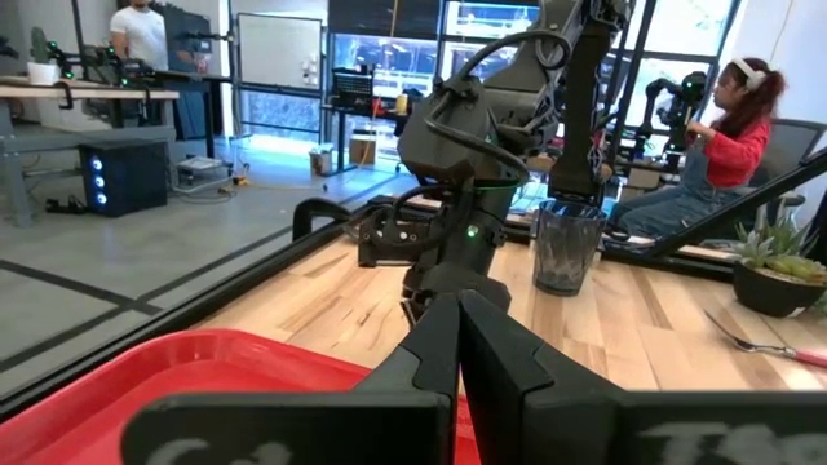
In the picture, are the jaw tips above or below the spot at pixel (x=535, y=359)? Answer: above
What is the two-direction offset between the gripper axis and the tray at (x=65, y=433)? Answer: 24.3cm left / 16.0cm down
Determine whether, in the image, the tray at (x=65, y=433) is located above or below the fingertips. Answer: below
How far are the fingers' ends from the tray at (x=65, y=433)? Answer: 31.4cm
